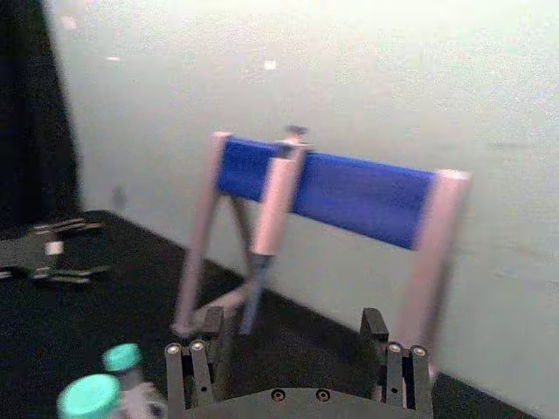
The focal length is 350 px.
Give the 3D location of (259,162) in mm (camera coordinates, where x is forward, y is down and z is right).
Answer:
(395, -54, -20)

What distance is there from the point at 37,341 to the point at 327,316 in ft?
1.30

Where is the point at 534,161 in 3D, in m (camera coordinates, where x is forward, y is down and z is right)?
(0.327, -0.047, 0.247)

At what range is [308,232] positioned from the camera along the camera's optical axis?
0.52 m

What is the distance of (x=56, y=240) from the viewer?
415 mm

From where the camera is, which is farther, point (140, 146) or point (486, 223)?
point (140, 146)

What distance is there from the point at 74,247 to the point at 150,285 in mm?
238

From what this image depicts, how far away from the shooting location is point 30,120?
0.88 meters

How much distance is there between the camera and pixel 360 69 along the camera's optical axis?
409 mm

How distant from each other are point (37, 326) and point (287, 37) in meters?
0.52

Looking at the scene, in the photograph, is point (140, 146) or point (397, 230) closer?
point (397, 230)

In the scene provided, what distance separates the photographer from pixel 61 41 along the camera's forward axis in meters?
0.84

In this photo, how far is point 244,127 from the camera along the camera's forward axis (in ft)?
1.79

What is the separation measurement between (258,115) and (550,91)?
1.147 feet

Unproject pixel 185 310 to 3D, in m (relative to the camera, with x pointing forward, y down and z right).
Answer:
(0.463, 0.136, -0.124)

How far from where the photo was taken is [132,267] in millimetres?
633

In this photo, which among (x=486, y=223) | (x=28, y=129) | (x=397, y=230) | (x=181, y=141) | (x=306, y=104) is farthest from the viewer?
(x=28, y=129)

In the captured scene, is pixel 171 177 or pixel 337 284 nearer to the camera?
pixel 337 284

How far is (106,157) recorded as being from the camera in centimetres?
84.7

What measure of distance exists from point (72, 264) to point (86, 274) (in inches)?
11.36

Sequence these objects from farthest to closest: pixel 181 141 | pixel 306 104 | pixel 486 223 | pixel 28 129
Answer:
pixel 28 129 → pixel 181 141 → pixel 306 104 → pixel 486 223

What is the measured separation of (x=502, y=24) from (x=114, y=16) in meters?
0.68

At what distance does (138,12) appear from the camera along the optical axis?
0.63m
